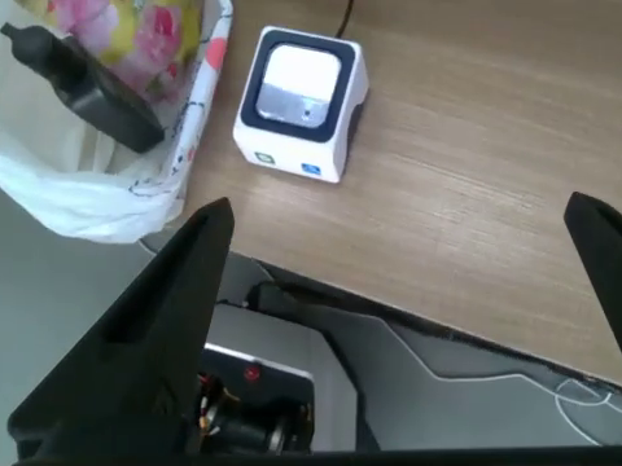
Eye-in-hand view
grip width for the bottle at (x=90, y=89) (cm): 4
